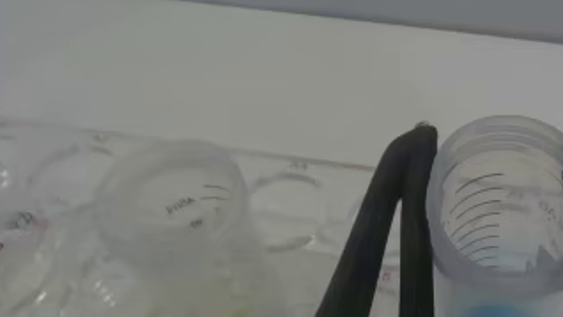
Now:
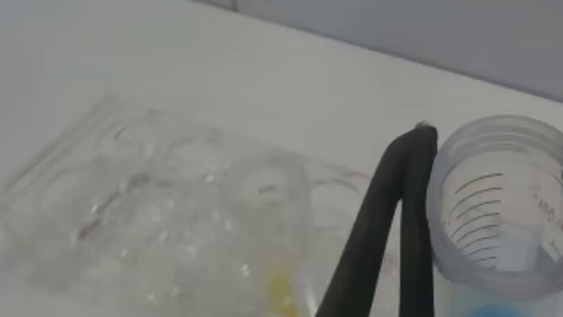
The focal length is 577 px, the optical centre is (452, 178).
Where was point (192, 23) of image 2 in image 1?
[61, 13]
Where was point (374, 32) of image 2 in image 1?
out of view
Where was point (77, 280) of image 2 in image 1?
out of view
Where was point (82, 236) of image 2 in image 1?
out of view
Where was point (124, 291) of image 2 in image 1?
out of view
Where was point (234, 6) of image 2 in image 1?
out of view
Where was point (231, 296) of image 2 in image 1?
out of view
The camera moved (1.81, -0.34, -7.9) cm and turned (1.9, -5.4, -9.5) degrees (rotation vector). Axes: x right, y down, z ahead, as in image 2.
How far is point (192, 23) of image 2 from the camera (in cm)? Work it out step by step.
In image 1: (61, 13)
Lens distortion: too large to triangulate
Estimated depth ≈ 46.9 cm
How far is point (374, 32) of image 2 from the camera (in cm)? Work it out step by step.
In image 1: out of view, so can't triangulate
Estimated depth ≈ 44.7 cm
